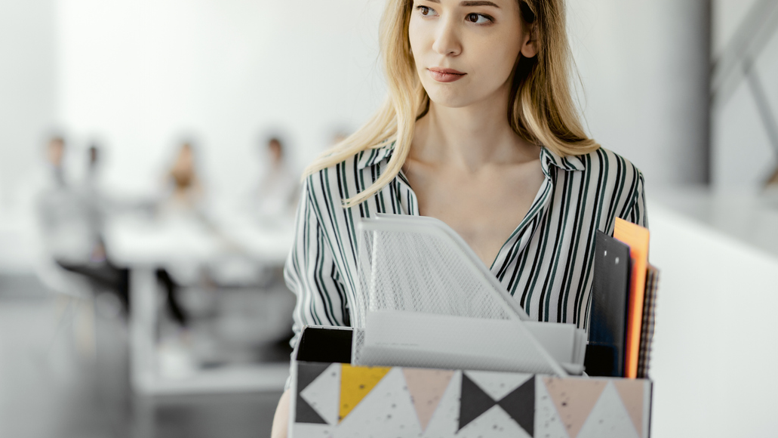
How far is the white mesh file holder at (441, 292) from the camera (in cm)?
103.1
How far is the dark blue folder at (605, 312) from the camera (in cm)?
107.7
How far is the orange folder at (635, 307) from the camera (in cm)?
100.8
